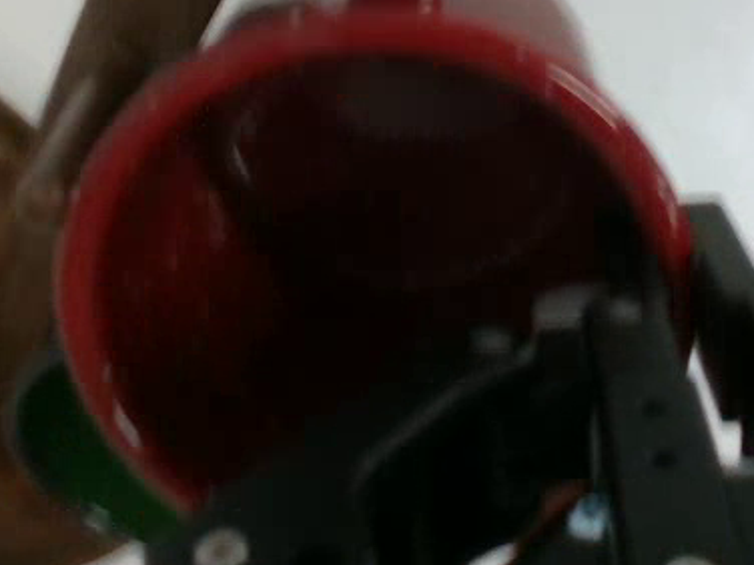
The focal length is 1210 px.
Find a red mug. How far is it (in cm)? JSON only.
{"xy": [359, 185], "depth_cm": 24.0}
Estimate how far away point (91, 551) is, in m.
0.367
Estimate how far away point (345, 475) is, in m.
0.118
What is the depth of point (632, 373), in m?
0.126
